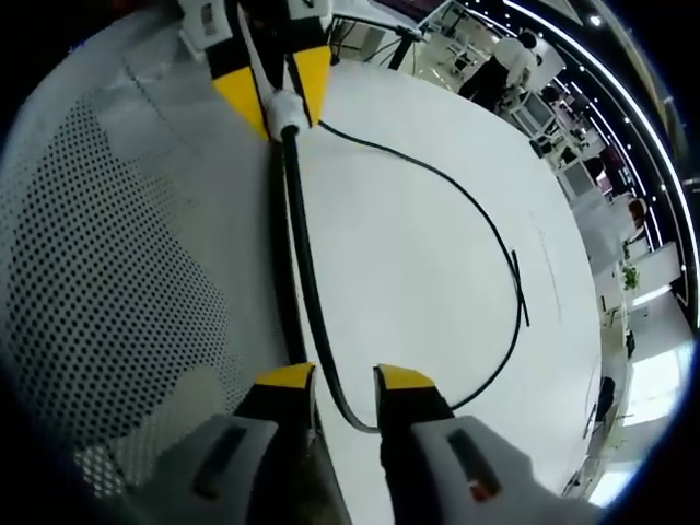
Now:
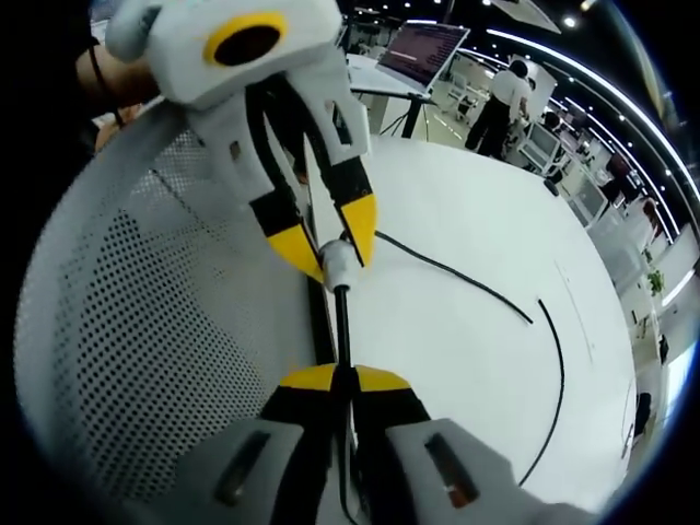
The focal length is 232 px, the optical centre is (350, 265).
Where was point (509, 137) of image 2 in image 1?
[503, 99]
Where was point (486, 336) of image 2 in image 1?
[452, 255]
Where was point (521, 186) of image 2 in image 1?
[505, 136]
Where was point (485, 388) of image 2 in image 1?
[449, 310]
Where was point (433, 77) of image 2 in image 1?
[428, 15]
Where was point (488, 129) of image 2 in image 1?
[481, 89]
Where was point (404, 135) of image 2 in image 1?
[390, 66]
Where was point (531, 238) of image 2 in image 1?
[508, 181]
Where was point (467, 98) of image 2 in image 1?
[466, 55]
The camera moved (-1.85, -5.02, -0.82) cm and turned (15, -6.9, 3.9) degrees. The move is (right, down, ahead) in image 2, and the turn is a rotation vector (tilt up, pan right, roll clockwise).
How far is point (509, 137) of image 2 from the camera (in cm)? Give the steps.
Match in image 1: (503, 99)
Lens distortion: too large to triangulate
Depth ≈ 260.6 cm
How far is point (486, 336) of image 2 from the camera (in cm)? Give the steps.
Match in image 1: (452, 255)
Lens distortion: too large to triangulate
Depth ≈ 27.7 cm
